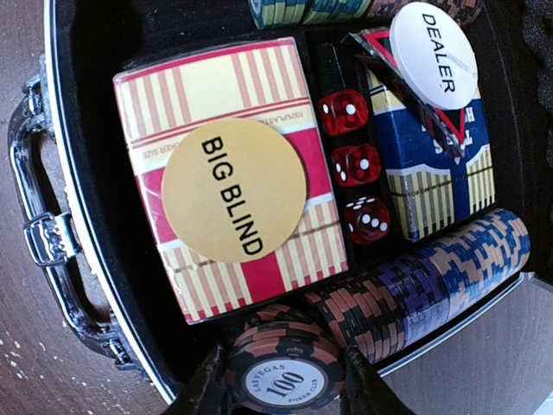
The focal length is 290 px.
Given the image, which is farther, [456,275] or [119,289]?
[456,275]

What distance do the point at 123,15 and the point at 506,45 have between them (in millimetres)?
182

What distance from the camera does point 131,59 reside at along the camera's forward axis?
0.285ft

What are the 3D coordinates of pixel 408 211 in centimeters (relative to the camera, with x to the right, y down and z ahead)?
(5.4, 0.2, 11.6)

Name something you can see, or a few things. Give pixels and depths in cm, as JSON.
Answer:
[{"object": "blue card box", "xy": [436, 173], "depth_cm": 11.5}, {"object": "yellow BIG BLIND disc", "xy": [235, 190], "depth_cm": 9.2}, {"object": "red-tan card box", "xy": [173, 95], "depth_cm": 8.7}, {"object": "white DEALER button", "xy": [432, 54], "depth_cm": 9.3}]

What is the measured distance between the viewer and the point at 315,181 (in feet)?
0.34

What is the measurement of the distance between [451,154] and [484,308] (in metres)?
0.09

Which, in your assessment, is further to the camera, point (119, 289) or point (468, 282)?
point (468, 282)

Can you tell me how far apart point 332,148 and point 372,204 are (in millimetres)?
28

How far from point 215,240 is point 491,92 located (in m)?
0.15

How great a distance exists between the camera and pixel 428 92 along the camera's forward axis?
9.4 centimetres

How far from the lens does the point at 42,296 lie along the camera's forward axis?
0.10 metres

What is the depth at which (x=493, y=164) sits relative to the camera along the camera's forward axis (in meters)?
0.13

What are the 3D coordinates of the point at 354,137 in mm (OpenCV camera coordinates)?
(31, -28, 118)

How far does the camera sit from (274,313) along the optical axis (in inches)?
4.07

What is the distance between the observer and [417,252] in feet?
0.39

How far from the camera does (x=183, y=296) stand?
96mm
